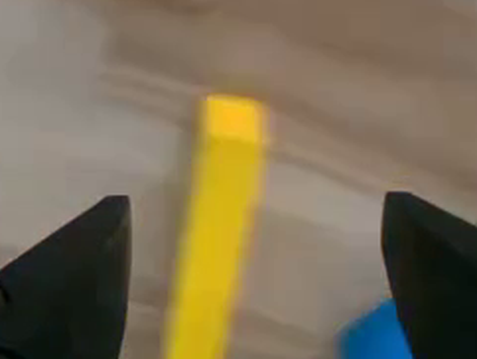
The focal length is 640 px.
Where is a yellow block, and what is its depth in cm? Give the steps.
Location: (215, 229)
Endpoints: (181, 233), (245, 244)
Span in pixels = √((245 - 181)² + (244 - 233)²) = 65 px
True span ≈ 1.7 cm
Depth = focal length × true span / span in pixels = 640 × 1.7 / 65 = 16.7 cm
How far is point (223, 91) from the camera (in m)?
0.171
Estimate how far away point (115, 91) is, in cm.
17.2
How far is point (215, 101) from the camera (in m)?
0.168
